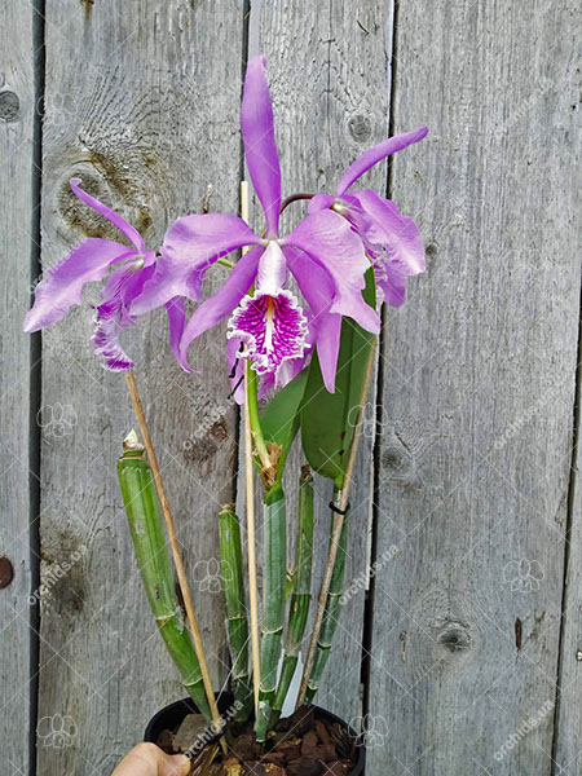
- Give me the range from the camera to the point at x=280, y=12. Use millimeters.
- That's 770 mm.
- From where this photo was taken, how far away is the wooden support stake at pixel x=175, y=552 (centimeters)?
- It's about 64.8 cm away.
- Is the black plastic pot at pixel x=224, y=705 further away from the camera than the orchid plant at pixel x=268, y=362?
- yes
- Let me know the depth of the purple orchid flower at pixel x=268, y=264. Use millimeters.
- Somewhere near 582 mm.
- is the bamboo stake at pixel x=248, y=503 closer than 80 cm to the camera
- yes
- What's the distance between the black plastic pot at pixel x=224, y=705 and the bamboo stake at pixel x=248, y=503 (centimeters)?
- 14.1 cm or so.
